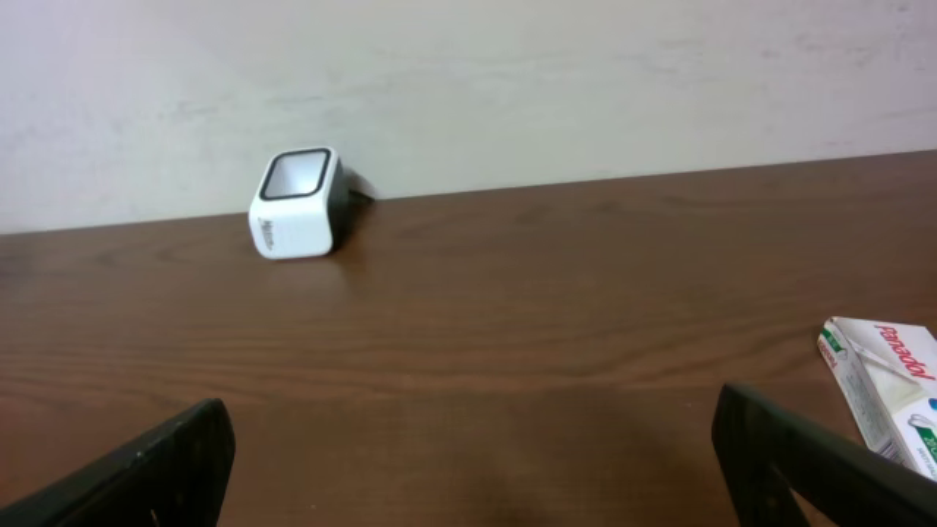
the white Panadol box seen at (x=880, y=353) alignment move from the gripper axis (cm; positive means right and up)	[+23.3, -8.6]
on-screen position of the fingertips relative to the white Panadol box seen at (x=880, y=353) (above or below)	below
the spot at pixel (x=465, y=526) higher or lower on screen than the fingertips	lower
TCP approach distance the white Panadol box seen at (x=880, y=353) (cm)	14.9
